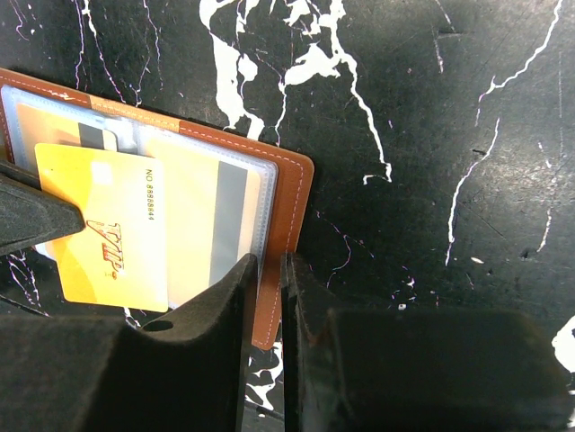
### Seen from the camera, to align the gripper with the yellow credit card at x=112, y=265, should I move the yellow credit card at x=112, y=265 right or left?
Right

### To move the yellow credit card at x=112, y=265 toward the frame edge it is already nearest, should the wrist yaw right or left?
Right

